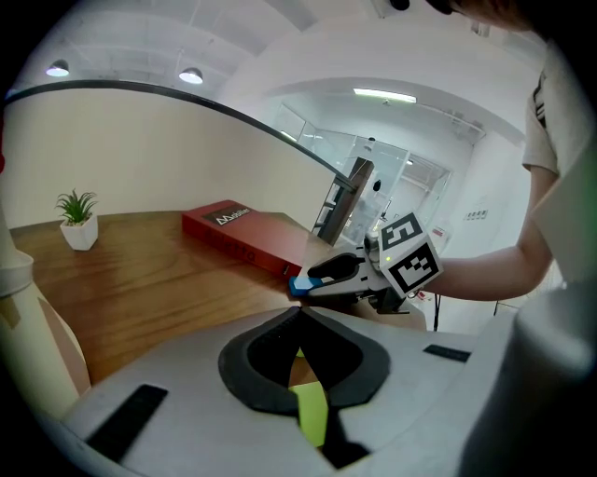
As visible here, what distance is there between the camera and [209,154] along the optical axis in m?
0.27

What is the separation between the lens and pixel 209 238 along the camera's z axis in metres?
0.23

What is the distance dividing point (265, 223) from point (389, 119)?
353.8cm

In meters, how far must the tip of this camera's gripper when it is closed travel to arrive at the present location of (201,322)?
0.12

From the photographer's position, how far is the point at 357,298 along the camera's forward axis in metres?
0.18

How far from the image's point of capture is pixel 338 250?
0.26 m

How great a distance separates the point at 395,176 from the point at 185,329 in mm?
3432

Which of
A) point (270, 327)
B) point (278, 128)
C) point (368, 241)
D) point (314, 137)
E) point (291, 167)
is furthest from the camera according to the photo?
point (314, 137)

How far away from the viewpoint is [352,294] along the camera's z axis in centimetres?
18.2

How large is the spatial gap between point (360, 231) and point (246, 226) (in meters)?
3.25

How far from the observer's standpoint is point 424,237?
0.377 feet

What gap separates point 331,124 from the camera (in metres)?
2.94

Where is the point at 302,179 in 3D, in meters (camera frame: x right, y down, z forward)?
(0.014, -0.242, 0.551)

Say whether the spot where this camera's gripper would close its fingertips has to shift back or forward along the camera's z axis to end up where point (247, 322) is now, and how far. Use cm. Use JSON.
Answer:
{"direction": "back", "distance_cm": 3.5}

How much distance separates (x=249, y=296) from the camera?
183 millimetres

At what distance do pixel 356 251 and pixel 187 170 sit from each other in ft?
1.31

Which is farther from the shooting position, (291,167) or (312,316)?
(291,167)

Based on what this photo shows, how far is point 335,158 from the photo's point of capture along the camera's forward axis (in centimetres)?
316.8

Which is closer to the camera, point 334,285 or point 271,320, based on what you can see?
point 271,320

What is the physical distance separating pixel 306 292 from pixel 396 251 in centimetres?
14.6

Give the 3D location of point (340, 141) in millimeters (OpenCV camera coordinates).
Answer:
(1022, -2399, 2990)

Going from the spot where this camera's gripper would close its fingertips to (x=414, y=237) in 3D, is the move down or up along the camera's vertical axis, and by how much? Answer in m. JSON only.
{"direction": "up", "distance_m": 0.055}

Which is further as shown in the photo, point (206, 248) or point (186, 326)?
point (206, 248)

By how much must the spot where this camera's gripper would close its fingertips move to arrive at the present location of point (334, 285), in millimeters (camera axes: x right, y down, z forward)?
(43, 16, 86)

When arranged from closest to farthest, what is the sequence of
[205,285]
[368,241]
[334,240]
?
1. [205,285]
2. [368,241]
3. [334,240]

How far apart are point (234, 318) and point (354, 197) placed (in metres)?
1.31

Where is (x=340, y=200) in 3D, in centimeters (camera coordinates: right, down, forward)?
(34.0, -31.5, 113.1)
